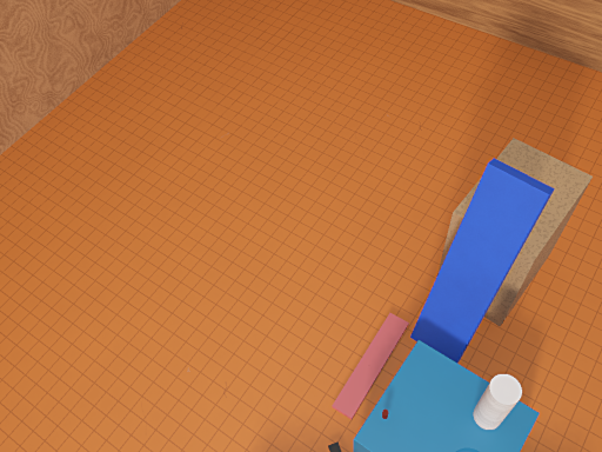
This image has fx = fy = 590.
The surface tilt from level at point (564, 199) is 0 deg.
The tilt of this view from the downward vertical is 33 deg.
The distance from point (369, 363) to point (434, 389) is 6.7 cm.
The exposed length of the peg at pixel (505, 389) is 5.9 cm.
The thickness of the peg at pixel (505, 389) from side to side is 1.9 cm.
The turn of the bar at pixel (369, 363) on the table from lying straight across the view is 56 deg.
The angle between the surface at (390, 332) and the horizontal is 0 deg.
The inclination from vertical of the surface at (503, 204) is 22 deg.
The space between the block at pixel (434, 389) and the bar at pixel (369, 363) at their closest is 1.4 cm.
